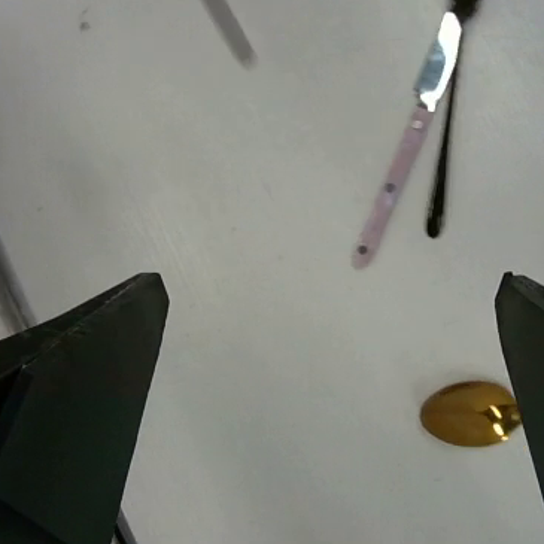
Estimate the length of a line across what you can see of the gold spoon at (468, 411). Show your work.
Real size ≈ 4.1 cm
Edge pixels: (464, 381), (474, 446)
Size in the image = sqrt((474 - 464)^2 + (446 - 381)^2) = 66 px
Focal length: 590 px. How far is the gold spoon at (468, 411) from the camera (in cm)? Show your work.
Depth = focal length * real size / size in the image = 590 * 4.1 / 66 = 36.7 cm
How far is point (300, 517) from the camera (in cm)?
40.6
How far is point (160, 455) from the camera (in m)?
0.425
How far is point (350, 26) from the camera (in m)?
0.411
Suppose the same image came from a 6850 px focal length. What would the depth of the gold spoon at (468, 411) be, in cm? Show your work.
Depth = focal length * real size / size in the image = 6850 * 4.1 / 66 = 425.5 cm
